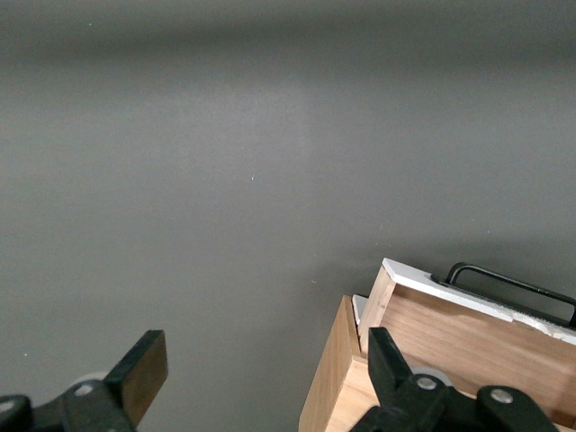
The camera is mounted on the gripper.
<question>In gripper-forward terms, how far away is the handle at (x=459, y=267) from the tips?</question>
<answer>That'd be 26 cm.</answer>
<question>From the wrist camera view, is the handle at (x=459, y=267) on the gripper's left side? Write 1 for yes and 0 for no.</question>
<answer>0</answer>
